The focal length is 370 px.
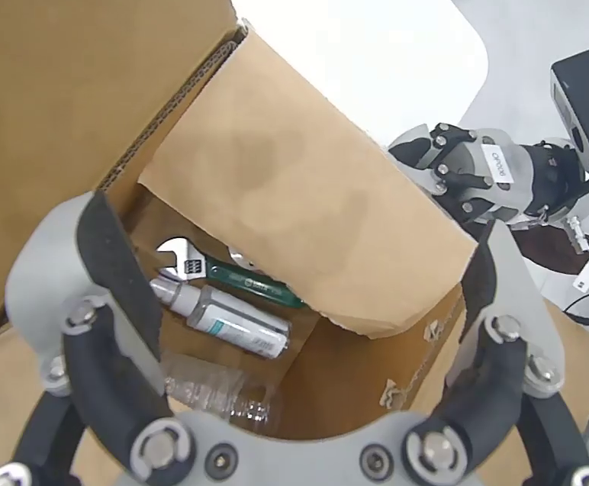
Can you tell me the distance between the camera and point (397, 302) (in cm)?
27.0

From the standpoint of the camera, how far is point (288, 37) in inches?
14.47

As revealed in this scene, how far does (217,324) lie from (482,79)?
45.0cm

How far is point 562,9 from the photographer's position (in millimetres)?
1343

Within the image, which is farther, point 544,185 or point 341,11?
point 341,11

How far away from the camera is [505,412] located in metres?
0.067

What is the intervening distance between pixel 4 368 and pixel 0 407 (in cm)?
1.9

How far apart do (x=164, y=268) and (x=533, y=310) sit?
298mm

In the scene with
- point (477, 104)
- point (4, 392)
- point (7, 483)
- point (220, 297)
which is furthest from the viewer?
point (477, 104)

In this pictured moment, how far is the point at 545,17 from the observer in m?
1.313

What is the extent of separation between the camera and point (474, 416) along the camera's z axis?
6.5cm

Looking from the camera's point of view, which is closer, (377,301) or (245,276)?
(377,301)

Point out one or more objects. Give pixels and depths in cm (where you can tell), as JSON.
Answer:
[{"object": "small grey bottle", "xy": [226, 321], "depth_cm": 33.9}, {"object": "wrench", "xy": [186, 259], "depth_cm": 33.0}, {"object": "clear plastic bottle", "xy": [213, 390]}]

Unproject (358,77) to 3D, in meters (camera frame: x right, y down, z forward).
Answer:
(0.073, -0.189, 0.399)

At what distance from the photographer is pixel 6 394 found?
0.174 m

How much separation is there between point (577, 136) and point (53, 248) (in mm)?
255

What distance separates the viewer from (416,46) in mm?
424

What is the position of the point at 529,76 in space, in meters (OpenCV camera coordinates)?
(0.896, -0.627, 1.282)
